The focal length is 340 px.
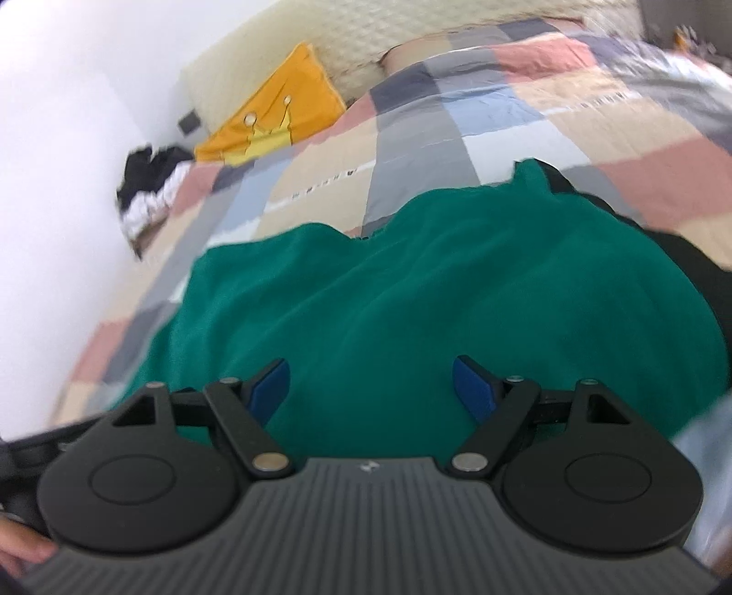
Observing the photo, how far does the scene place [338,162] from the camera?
0.671m

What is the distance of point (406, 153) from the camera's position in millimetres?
559

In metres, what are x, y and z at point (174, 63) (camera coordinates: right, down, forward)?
(-0.887, -0.982, 1.078)

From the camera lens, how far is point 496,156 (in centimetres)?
44.5

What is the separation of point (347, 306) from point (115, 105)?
1.837 m

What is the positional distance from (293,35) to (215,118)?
1.582 ft

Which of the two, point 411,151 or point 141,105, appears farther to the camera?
point 141,105

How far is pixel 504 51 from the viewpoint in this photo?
0.622m

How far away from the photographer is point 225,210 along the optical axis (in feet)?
2.535

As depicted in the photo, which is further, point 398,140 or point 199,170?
point 199,170

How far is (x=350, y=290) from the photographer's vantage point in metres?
0.251

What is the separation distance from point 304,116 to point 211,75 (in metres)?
0.544

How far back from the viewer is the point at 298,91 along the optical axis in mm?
945

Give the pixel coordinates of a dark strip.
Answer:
(686,256)

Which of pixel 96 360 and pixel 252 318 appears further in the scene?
pixel 96 360

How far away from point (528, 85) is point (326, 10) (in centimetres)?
73.6

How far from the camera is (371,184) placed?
20.44 inches

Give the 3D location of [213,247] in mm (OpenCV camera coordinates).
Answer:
(-206, -47, 404)
